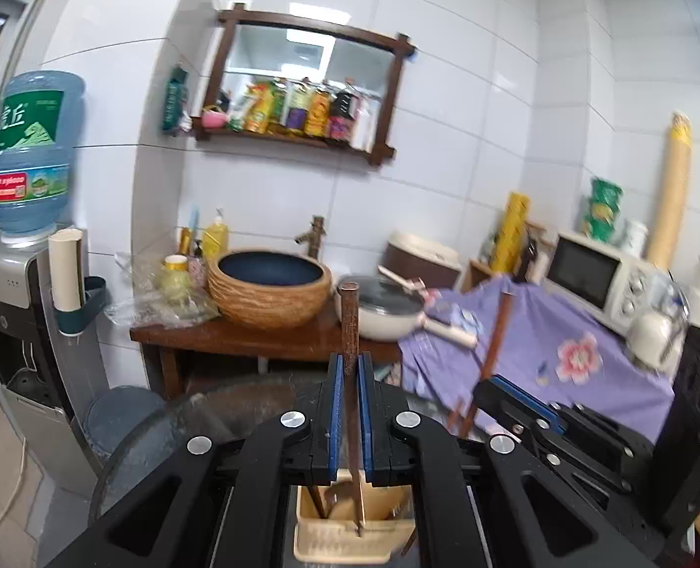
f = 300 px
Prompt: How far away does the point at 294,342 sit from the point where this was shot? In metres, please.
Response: approx. 0.801 metres

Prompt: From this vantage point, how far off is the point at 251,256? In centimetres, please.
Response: approx. 101.3 centimetres

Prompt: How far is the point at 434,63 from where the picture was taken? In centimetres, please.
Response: approx. 97.7 centimetres

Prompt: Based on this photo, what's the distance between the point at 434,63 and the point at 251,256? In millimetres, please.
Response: approx. 1069 millimetres

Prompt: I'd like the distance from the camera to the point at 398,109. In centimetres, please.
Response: approx. 103.5 centimetres

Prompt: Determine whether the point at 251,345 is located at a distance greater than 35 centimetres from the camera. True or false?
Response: true

